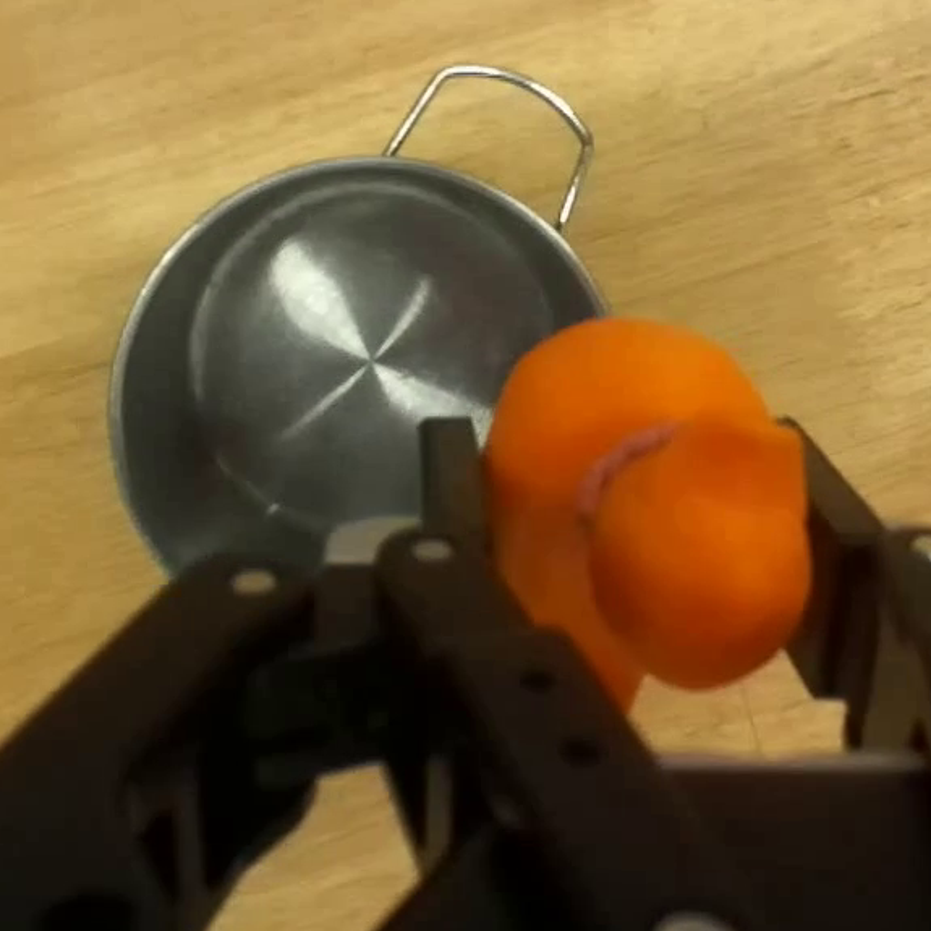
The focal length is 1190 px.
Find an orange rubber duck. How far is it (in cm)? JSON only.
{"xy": [643, 463], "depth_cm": 14.3}
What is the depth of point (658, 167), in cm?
27.5
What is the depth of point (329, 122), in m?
0.273
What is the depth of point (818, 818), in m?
0.090
